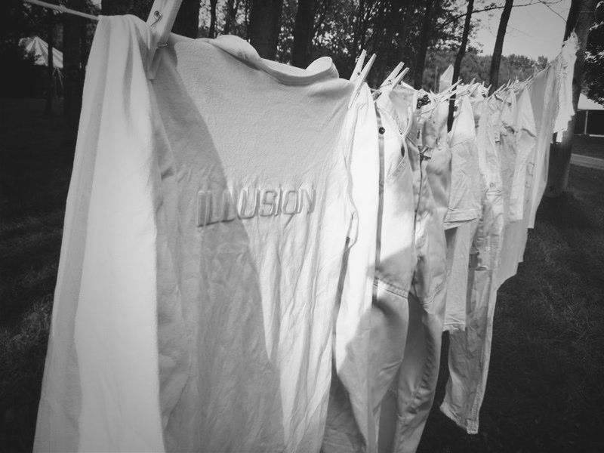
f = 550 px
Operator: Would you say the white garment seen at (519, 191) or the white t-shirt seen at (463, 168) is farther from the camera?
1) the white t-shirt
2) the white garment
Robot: 2
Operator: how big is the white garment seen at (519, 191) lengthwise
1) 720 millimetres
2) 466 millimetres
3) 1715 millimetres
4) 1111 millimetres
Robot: 1
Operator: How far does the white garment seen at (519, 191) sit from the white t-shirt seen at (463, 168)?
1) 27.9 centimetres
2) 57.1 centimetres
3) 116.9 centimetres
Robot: 2
